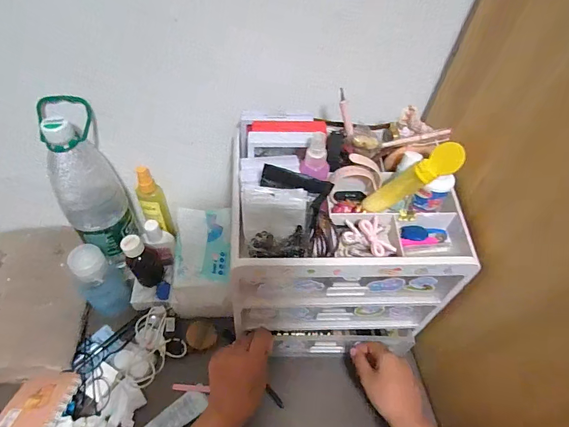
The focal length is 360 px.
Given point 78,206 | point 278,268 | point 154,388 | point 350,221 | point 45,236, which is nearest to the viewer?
point 278,268

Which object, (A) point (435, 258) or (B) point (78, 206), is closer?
(A) point (435, 258)

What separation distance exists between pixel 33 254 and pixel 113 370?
234mm

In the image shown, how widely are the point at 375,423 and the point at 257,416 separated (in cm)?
17.6

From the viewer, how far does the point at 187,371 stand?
1.822ft

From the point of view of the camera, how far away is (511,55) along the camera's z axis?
1.223ft

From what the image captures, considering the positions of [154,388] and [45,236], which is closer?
[154,388]

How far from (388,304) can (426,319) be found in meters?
0.071

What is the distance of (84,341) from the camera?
0.551m

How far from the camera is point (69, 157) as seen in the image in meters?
0.433

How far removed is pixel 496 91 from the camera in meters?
0.395

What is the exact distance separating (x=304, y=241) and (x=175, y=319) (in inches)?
12.10

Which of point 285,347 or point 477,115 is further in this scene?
point 285,347

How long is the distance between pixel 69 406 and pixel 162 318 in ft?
0.550

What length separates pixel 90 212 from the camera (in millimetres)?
483

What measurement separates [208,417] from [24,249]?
0.414 m

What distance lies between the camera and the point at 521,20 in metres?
0.358

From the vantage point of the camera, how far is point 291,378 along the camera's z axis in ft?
1.883

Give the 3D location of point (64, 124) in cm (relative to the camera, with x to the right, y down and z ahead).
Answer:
(-26.8, -10.8, 41.5)

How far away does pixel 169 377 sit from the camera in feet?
1.760

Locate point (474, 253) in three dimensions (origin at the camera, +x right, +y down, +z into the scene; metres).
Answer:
(0.207, 0.045, 0.407)

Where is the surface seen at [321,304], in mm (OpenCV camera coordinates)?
(49, 121, 479)

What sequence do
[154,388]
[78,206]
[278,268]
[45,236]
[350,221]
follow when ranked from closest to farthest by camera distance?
[278,268] < [350,221] < [78,206] < [154,388] < [45,236]
